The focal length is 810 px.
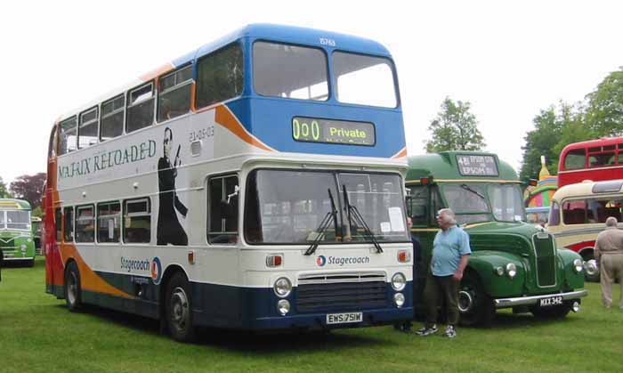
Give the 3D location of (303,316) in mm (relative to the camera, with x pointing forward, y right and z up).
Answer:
(10172, -106, -1626)

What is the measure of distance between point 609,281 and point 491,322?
137 inches

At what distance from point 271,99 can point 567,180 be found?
61.3 feet

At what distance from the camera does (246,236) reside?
10.0 meters

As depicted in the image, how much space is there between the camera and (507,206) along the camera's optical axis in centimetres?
1497

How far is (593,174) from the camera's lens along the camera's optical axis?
26.1 m

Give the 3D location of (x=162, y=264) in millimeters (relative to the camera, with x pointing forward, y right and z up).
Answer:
(12422, -2279, -1197)

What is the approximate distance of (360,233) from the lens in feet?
35.2

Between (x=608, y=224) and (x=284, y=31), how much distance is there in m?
8.41

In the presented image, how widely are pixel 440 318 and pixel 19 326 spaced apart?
23.6 ft

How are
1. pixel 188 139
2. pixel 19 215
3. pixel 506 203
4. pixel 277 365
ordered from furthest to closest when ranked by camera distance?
pixel 19 215
pixel 506 203
pixel 188 139
pixel 277 365

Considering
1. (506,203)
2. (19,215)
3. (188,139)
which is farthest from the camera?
(19,215)

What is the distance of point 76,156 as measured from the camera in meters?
16.5

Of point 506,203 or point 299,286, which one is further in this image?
point 506,203

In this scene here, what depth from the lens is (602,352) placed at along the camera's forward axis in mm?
10453

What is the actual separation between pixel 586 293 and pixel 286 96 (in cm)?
671

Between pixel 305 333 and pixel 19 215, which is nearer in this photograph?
pixel 305 333

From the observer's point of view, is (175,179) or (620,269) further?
(620,269)

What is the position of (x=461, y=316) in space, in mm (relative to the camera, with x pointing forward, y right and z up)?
(13289, 2452, -2125)

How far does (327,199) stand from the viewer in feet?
34.4

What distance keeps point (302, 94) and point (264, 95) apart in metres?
0.58

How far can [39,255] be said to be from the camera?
164 ft

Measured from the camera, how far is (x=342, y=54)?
11.2 metres
